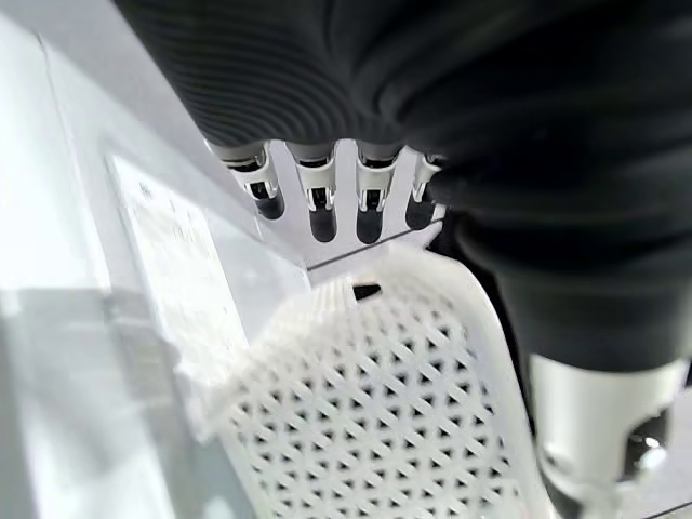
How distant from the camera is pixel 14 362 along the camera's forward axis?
128 mm

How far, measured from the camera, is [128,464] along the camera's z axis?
0.503 ft

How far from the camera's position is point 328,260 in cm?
61.6

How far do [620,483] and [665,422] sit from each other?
0.030 metres

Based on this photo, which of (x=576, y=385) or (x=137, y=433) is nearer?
(x=576, y=385)

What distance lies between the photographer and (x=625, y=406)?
3.05 inches

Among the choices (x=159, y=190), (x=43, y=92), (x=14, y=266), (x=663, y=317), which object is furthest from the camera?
(x=159, y=190)

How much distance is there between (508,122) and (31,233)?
0.191 meters

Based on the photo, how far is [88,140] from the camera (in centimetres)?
20.4

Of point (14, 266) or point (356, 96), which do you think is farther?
point (14, 266)

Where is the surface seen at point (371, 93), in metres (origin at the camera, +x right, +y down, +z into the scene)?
(0.003, -0.035, 0.065)

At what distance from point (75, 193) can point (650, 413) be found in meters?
0.252

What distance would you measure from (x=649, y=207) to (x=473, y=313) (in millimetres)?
99

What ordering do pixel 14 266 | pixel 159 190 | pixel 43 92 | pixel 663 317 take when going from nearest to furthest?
pixel 663 317
pixel 14 266
pixel 43 92
pixel 159 190

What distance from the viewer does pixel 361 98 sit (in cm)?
6.9

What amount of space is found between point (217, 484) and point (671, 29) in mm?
245

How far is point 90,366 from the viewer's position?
0.505 feet

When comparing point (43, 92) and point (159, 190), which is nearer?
point (43, 92)

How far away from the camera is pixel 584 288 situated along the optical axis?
0.201ft

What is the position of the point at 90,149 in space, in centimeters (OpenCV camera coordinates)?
(-15.8, -7.7, 20.3)

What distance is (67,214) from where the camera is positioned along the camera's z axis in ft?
0.561

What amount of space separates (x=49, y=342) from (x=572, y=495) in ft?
0.684

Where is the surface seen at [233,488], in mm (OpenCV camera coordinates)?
(-73, 126, 205)
